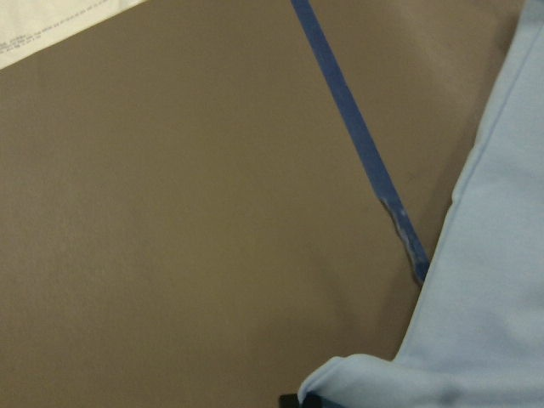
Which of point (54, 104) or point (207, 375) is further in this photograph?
point (54, 104)

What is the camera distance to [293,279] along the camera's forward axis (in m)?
0.20

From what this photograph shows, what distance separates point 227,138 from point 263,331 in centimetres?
11.4

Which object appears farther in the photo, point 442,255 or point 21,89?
point 21,89

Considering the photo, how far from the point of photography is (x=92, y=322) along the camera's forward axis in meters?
0.22

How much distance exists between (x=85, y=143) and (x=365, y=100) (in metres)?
0.18

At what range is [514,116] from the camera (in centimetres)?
19.9

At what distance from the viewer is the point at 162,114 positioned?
0.26 m

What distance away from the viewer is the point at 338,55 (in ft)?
0.78

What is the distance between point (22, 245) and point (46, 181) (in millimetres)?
44

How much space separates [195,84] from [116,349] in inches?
6.56

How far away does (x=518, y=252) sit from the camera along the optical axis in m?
0.18

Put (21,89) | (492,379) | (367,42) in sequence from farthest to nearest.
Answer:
(21,89) → (367,42) → (492,379)

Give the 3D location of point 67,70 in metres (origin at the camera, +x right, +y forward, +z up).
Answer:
(-0.151, 0.290, 0.100)

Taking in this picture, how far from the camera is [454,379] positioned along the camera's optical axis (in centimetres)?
17.0

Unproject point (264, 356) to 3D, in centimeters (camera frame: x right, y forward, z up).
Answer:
(-0.4, 19.4, -7.4)

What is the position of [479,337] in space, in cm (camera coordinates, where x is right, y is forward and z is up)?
(9.1, 17.2, -5.7)

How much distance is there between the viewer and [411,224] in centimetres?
19.6

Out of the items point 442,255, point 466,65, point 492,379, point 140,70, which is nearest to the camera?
point 492,379

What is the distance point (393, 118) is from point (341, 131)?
1.12 inches

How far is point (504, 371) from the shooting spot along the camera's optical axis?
0.17 metres

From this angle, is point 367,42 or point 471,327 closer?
point 471,327

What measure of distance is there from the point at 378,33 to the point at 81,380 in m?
0.26
